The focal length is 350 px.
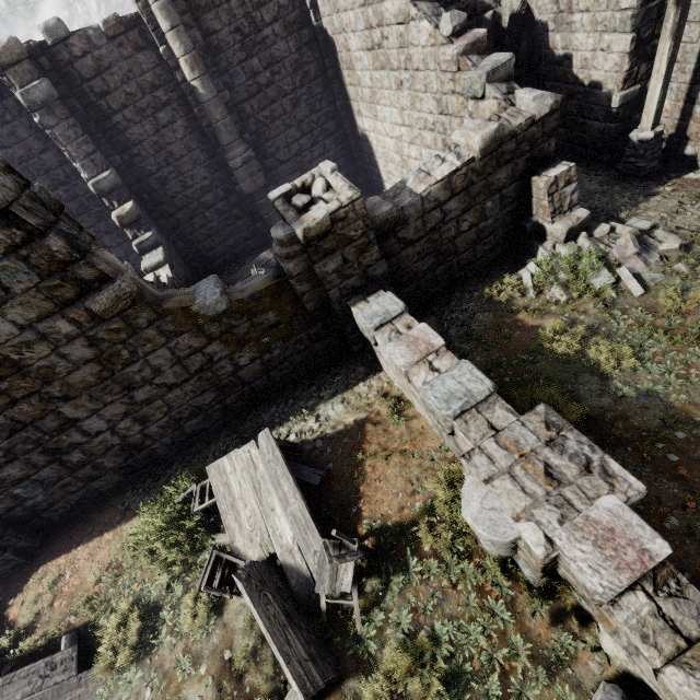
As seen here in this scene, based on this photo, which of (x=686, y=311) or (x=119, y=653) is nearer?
(x=119, y=653)

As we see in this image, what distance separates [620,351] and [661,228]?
4.17 meters

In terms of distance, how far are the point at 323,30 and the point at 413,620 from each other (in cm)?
1638

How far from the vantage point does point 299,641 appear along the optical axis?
14.8 feet

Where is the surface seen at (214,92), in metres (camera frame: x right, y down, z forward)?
(-4.47, -8.53, 11.59)

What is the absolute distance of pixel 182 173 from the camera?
42.5 feet

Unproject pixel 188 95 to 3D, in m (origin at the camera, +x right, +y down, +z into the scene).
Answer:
(-5.34, -8.41, 11.58)

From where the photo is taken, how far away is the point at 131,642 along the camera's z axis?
540 cm

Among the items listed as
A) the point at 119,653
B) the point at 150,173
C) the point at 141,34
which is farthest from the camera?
the point at 150,173

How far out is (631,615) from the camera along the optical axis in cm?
313

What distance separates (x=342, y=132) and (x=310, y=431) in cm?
1284

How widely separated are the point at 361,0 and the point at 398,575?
43.8 feet

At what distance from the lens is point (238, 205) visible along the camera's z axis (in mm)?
14383

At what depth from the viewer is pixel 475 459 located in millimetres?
4215

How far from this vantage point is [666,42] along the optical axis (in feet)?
25.3

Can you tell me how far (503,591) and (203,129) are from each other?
15223 mm

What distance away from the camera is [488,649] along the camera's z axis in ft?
13.3

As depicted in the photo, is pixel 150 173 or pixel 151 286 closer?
pixel 151 286

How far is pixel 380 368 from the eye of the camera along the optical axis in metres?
7.85

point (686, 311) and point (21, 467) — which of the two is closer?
point (686, 311)

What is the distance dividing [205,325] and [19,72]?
9.58 metres

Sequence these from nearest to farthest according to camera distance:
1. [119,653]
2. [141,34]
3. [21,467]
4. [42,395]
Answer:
[119,653] → [42,395] → [21,467] → [141,34]

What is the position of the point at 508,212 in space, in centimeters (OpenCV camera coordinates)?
(368, -319, 814)
